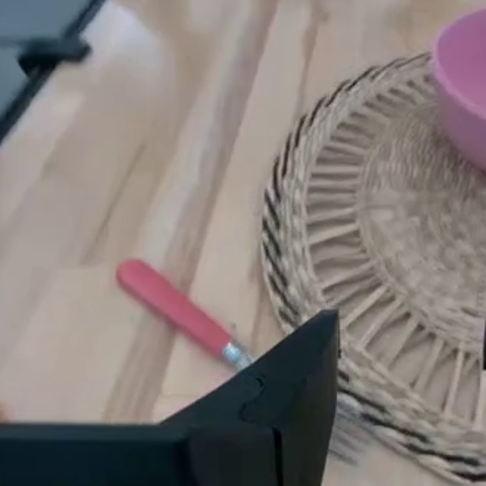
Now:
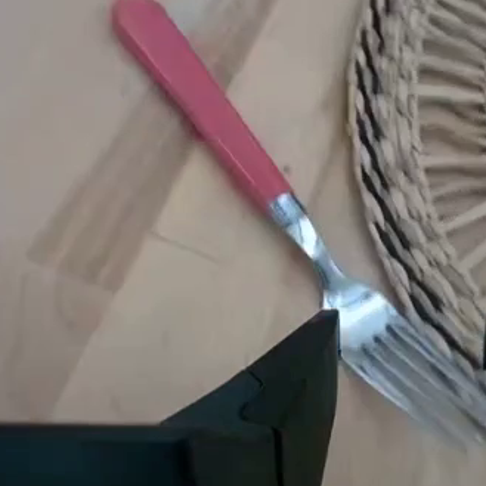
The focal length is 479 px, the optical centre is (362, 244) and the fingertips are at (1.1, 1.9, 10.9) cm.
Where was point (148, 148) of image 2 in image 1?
[151, 344]
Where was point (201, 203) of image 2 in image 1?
[187, 366]
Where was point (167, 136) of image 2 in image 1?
[160, 334]
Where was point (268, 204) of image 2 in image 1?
[222, 352]
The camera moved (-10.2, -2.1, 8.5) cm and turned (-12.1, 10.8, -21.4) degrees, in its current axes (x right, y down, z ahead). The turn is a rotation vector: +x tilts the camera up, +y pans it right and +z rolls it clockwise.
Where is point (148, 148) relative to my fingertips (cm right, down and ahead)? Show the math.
In image 1: (151, 344)
Lens distortion: small
Without the rotation = (151, 344) rotated by (12.1, -10.8, 21.4) degrees = (29, 138)
Parallax in x = 29 - 148 = -119 px
Pixels from centre = 29 - 362 = -333 px
Depth = (focal length × move right - pixels from centre × move ahead) / parallax = (479 × (-10.2) - (-333) × 8.5) / (-119) = (-4885.8 - (-2830.5)) / (-119) = -2055.3 / (-119) = 17.3 cm
Right of the camera = (x - centre x) × depth / focal length = (148 - 362) × 17.3 / 479 = -7.7 cm
Down from the camera = (y - centre y) × depth / focal length = (148 - 244) × 17.3 / 479 = -3.5 cm
Offset = (right, down, depth) - fingertips = (-7.7, -3.5, 17.3) - (1.1, 1.9, 10.9) = (-8.8, -5.4, 6.4) cm
Between the fingers? no
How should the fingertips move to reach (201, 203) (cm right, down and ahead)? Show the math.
In image 1: (187, 366)
Lens distortion: small
Without the rotation = (187, 366) rotated by (12.1, -10.8, 21.4) degrees = (64, 176)
Parallax in x = 64 - 201 = -137 px
Pixels from centre = 64 - 362 = -298 px
Depth = (focal length × move right - pixels from centre × move ahead) / parallax = (479 × (-10.2) - (-298) × 8.5) / (-137) = (-4885.8 - (-2533)) / (-137) = -2352.8 / (-137) = 17.2 cm
Right of the camera = (x - centre x) × depth / focal length = (201 - 362) × 17.2 / 479 = -5.8 cm
Down from the camera = (y - centre y) × depth / focal length = (203 - 244) × 17.2 / 479 = -1.5 cm
Offset = (right, down, depth) - fingertips = (-5.8, -1.5, 17.2) - (1.1, 1.9, 10.9) = (-6.9, -3.4, 6.3) cm
Between the fingers? no
